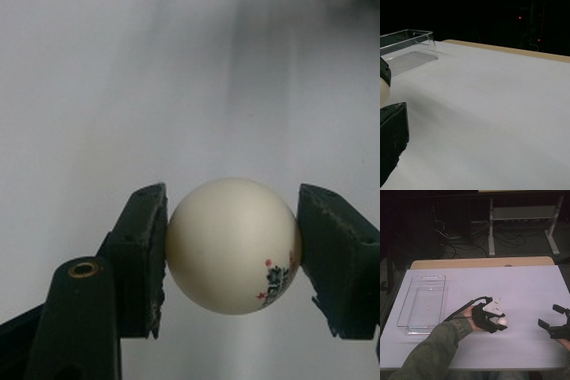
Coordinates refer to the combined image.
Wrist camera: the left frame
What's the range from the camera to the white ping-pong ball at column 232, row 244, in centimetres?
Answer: About 7.5 centimetres.
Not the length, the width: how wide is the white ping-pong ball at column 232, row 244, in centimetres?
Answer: 3.3 centimetres
